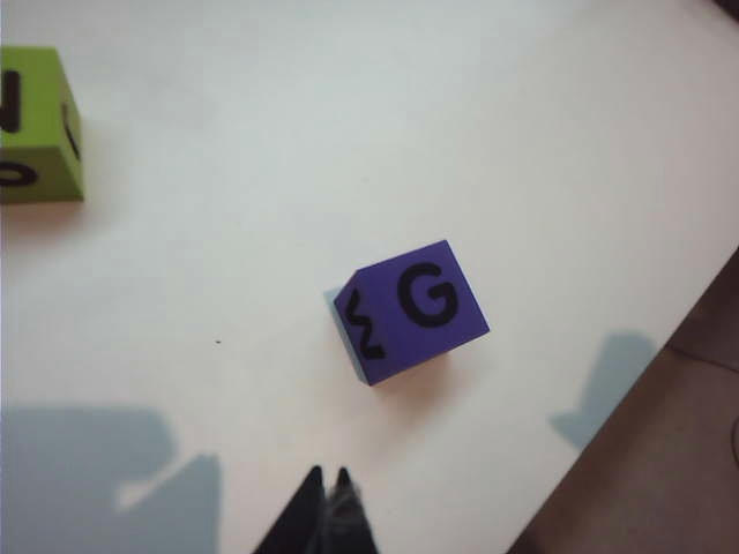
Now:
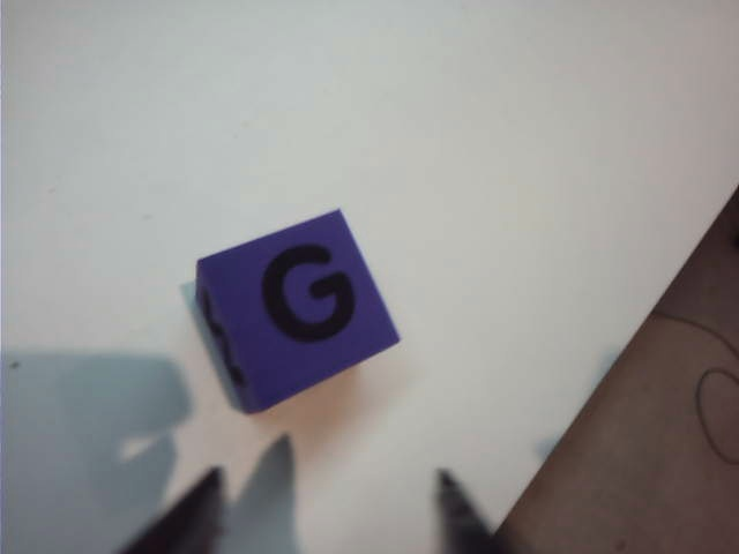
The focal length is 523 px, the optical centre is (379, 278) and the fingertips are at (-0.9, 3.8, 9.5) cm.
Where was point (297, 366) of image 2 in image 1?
[421, 343]
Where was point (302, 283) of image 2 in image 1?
[423, 288]
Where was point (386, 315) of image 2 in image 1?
[479, 312]
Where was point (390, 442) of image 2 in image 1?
[472, 416]
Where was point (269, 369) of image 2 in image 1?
[402, 344]
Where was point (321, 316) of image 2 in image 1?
[436, 311]
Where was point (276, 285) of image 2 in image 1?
[406, 289]
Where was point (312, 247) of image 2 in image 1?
[429, 264]
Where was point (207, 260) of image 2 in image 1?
[363, 270]
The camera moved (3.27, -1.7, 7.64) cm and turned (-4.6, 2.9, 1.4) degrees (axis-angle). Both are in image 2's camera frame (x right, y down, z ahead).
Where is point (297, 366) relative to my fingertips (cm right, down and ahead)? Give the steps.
Match in image 1: (421, 343)
Lens distortion: small
Without the rotation = (421, 343) rotated by (4.6, -2.9, -1.4) degrees = (395, 300)
Shift in x = 395 - 297 = 98 px
Pixels from centre = 395 - 379 = 16 px
Depth = (focal length * move right - pixels from centre * move ahead) / shift = (523 * 3.27 - 16 * 7.64) / 98 = (1710.21 - 122.24) / 98 = 1587.97 / 98 = 16.2 cm
Right of the camera = (x - centre x) * depth / focal length = (297 - 379) * 16.2 / 523 = -2.5 cm
Down from the camera = (y - centre y) * depth / focal length = (366 - 278) * 16.2 / 523 = 2.7 cm
Offset = (right, down, depth) - fingertips = (-2.5, 2.7, 16.2) - (-0.9, 3.8, 9.5) = (-1.6, -1.1, 6.7) cm
Between the fingers? no
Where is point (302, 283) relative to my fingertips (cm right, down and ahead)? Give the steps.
Match in image 1: (423, 288)
Lens distortion: small
Without the rotation = (423, 288) rotated by (4.6, -2.9, -1.4) degrees = (396, 245)
Shift in x = 396 - 302 = 94 px
Pixels from centre = 396 - 379 = 17 px
Depth = (focal length * move right - pixels from centre * move ahead) / shift = (523 * 3.27 - 17 * 7.64) / 94 = (1710.21 - 129.88) / 94 = 1580.33 / 94 = 16.8 cm
Right of the camera = (x - centre x) * depth / focal length = (302 - 379) * 16.8 / 523 = -2.5 cm
Down from the camera = (y - centre y) * depth / focal length = (283 - 278) * 16.8 / 523 = 0.2 cm
Offset = (right, down, depth) - fingertips = (-2.5, 0.2, 16.8) - (-0.9, 3.8, 9.5) = (-1.6, -3.6, 7.3) cm
Between the fingers? no
